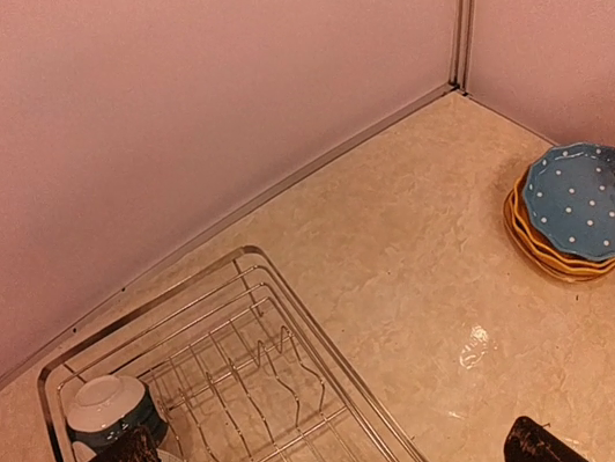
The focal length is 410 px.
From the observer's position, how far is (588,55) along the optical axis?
0.545 metres

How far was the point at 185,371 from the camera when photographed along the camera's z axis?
1.572 feet

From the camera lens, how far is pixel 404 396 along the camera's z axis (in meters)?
0.421

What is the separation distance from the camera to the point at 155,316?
1.762 ft

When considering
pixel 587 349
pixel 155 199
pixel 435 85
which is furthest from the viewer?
pixel 435 85

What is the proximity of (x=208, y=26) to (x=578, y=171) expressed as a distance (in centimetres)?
54.2

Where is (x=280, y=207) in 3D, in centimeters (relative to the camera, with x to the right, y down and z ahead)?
(-4.2, -3.6, 63.5)

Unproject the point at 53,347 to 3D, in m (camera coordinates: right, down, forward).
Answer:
(-0.393, 0.175, 0.529)

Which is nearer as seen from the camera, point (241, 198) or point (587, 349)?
point (587, 349)

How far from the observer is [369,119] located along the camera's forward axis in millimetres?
746

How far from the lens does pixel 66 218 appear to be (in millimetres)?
474

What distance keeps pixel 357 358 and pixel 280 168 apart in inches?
13.68

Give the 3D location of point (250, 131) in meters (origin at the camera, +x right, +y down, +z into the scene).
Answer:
(-0.085, -0.148, 0.593)

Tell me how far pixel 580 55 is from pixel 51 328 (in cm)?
99.3

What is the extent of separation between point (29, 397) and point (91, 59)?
1.566ft

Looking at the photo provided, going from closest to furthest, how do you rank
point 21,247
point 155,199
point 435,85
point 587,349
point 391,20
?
1. point 587,349
2. point 21,247
3. point 155,199
4. point 391,20
5. point 435,85

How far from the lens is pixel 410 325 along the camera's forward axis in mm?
477

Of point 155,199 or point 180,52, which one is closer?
point 180,52

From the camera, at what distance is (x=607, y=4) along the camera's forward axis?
460mm

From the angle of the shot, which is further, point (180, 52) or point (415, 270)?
point (415, 270)

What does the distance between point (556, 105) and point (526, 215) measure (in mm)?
335

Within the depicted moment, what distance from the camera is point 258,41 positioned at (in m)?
0.508

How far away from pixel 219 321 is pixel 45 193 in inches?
10.99
